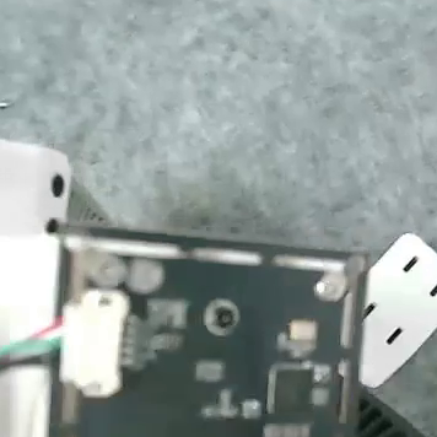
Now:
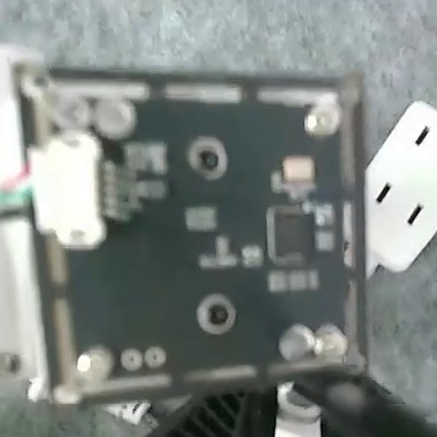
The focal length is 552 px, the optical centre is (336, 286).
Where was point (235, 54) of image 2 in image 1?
[246, 159]
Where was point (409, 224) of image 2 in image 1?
[388, 343]
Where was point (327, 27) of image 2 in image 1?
[335, 149]
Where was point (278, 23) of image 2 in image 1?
[291, 137]
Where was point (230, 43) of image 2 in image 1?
[243, 148]
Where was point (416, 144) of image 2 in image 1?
[404, 270]
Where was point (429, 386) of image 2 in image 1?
out of view
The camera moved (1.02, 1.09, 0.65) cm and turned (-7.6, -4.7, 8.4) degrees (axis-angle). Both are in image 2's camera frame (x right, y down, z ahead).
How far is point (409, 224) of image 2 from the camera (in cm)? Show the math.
Match in image 1: (388, 343)
Lens distortion: small
With the camera's turn undone = (388, 343) rotated by (7.6, 4.7, -8.4) degrees = (436, 258)
Shift in y = 258 - 224 = 34 px
Pixels from centre = 258 - 286 = -28 px
Depth = (focal length * move down - pixels from centre * move ahead) / shift = (552 * 1.09 - (-28) * 0.65) / 34 = (601.68 - (-18.2)) / 34 = 619.88 / 34 = 18.2 cm
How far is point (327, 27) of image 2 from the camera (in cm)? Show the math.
Match in image 1: (335, 149)
Lens distortion: small
With the camera's turn undone = (335, 149) rotated by (7.6, 4.7, -8.4) degrees = (355, 66)
Shift in y = 66 - 27 = 39 px
Pixels from centre = 66 - 286 = -220 px
Depth = (focal length * move down - pixels from centre * move ahead) / shift = (552 * 1.09 - (-220) * 0.65) / 39 = (601.68 - (-143)) / 39 = 744.68 / 39 = 19.1 cm
